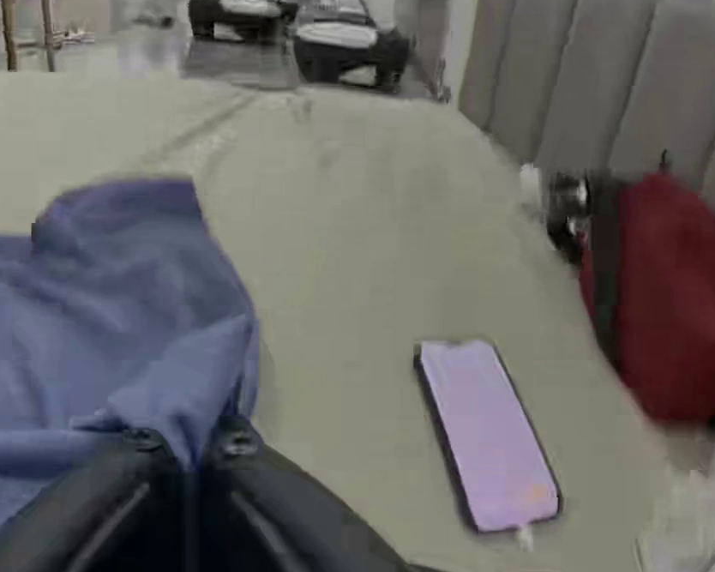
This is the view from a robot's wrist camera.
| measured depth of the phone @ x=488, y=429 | 36.9 cm |
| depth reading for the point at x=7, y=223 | 40.6 cm |
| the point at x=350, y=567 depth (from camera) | 6.7 cm |
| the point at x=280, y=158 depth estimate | 66.7 cm |
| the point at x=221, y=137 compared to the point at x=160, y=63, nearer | the point at x=221, y=137 |
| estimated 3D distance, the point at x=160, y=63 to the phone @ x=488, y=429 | 295.7 cm |
